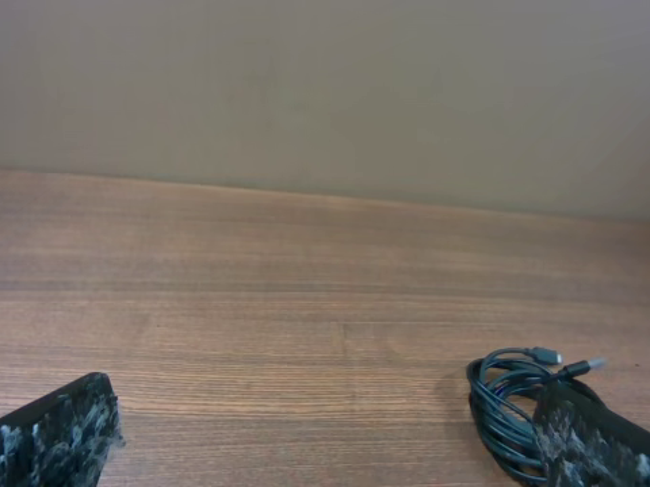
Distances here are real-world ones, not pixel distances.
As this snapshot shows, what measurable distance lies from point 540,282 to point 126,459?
444 mm

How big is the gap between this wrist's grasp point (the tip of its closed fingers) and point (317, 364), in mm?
253

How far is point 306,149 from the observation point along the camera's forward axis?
61.0 centimetres

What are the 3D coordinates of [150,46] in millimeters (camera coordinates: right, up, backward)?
(-209, 237, -528)

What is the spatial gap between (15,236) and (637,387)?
59.2cm

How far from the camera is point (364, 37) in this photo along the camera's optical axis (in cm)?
54.3

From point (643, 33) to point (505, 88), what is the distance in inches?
7.50

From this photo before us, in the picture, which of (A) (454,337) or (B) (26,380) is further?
(A) (454,337)

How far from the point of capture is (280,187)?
633 mm

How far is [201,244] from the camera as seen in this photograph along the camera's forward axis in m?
0.47

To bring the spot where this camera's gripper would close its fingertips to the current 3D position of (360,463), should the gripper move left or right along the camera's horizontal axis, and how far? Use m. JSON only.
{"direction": "right", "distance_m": 0.022}

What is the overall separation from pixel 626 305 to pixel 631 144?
0.999ft

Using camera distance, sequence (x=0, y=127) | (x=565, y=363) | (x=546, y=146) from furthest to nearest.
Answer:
(x=546, y=146), (x=0, y=127), (x=565, y=363)

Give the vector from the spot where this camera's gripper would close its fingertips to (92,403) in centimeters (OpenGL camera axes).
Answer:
(-4.6, 0.2, 0.8)

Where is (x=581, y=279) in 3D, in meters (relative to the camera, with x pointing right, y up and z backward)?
(0.305, -0.043, -0.514)

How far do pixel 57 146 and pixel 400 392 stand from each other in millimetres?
532

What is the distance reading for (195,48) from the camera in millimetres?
533

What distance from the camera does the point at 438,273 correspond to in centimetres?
48.2

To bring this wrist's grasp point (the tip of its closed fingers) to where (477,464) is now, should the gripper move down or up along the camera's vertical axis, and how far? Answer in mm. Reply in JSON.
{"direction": "down", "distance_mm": 110}

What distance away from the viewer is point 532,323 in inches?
16.72

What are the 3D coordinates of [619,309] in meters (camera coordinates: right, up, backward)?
(0.320, -0.071, -0.469)

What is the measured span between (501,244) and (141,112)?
1.625 feet

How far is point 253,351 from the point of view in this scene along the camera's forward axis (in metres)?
0.34

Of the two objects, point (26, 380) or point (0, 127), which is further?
point (0, 127)

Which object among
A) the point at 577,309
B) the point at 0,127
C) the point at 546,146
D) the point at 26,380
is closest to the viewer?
the point at 26,380

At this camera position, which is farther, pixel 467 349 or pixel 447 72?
pixel 447 72

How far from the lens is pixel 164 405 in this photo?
29.1 centimetres
